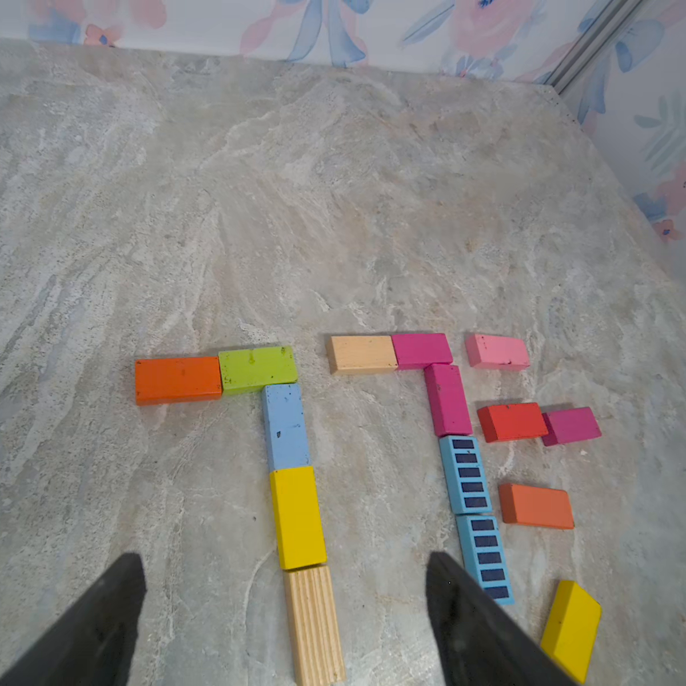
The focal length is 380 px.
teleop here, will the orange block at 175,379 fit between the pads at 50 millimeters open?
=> Yep
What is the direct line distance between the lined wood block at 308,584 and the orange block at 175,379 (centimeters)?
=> Approximately 16 centimeters
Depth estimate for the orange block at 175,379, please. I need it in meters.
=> Approximately 0.28 meters
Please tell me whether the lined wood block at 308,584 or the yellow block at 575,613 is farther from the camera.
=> The yellow block
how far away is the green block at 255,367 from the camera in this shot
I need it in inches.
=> Approximately 12 inches
